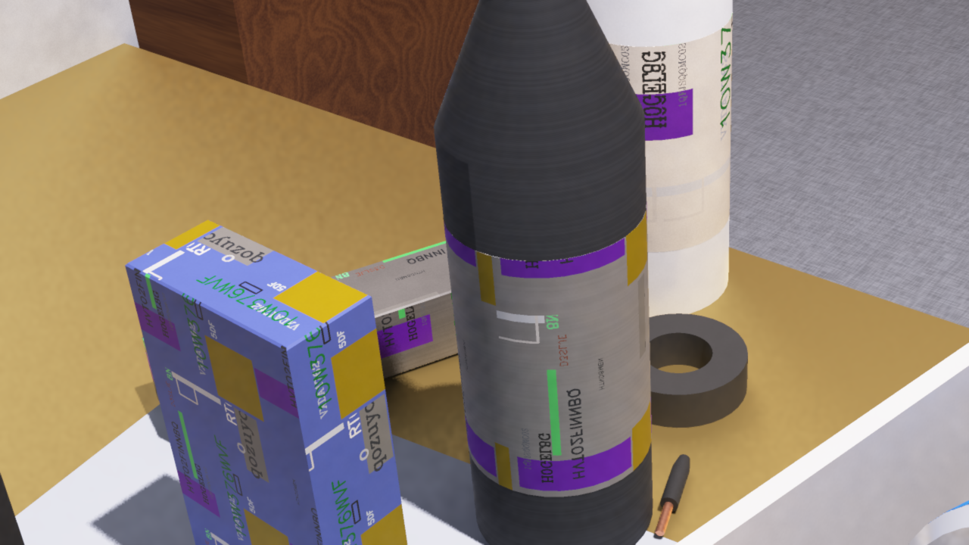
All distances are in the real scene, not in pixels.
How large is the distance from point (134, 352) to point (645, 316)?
0.312 metres

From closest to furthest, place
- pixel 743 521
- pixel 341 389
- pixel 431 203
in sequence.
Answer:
pixel 743 521 < pixel 341 389 < pixel 431 203

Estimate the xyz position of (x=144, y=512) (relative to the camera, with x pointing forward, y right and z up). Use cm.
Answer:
(64.2, -15.0, -10.6)

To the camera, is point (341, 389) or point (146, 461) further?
point (146, 461)

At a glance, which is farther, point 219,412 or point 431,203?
point 431,203

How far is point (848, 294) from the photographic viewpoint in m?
0.742

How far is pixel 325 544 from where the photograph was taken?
0.515 metres

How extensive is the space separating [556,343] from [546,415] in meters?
0.034

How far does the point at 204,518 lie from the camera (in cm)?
57.6

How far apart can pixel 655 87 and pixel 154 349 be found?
266 millimetres

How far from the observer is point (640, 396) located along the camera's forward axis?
56.6 centimetres

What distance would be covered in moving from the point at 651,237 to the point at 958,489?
0.293 metres

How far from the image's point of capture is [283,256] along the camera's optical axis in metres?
0.515

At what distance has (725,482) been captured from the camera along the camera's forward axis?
2.069 feet

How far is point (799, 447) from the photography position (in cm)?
64.6

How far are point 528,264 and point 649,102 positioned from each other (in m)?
0.187

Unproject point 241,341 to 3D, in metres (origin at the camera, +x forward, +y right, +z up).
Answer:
(0.486, -0.081, -0.023)

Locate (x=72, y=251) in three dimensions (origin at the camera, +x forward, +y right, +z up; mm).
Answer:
(840, -239, 12)

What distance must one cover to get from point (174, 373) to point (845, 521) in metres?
0.254

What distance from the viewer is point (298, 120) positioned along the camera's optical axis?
37.81 inches

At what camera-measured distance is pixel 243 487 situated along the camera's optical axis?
537mm

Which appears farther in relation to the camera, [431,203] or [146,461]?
[431,203]

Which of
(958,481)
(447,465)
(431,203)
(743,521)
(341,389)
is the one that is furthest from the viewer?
(431,203)
